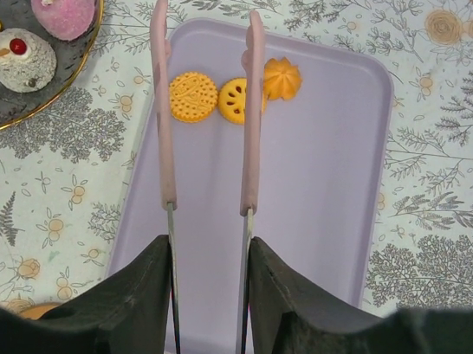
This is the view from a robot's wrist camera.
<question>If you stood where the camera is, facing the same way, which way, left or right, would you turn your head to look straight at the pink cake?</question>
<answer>left</answer>
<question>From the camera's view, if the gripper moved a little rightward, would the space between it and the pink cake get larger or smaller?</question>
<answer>larger</answer>
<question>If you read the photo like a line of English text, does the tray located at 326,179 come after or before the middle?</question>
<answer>after</answer>
